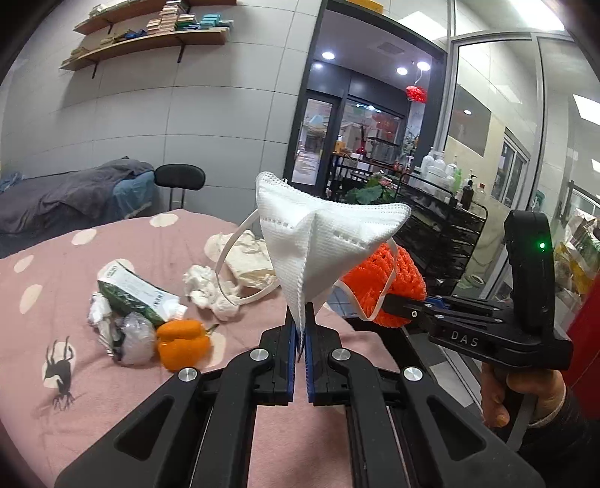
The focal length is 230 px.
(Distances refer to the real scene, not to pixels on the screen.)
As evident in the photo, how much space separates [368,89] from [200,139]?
13.567 feet

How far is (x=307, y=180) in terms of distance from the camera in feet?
14.908

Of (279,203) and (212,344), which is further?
(212,344)

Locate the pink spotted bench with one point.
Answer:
(112, 393)

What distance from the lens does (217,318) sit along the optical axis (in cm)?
29.8

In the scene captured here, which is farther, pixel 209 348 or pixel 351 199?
pixel 351 199

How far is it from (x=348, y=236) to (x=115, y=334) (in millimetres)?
250

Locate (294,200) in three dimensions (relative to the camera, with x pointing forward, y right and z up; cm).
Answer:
(11.7, -0.4, 2.6)

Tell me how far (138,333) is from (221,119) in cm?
126.0

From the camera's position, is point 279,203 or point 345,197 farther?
point 345,197

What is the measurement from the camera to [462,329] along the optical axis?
0.108 meters

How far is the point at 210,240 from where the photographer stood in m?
0.393

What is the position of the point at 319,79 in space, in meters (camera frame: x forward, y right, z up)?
(3.478, 0.345, 3.276)

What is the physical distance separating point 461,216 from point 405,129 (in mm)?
4273

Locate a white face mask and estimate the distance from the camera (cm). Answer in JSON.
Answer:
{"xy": [319, 244], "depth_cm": 10.2}

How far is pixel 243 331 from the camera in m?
0.269

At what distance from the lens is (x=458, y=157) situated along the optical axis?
4.574 ft

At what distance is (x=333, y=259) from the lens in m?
0.102

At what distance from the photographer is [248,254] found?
35.2cm
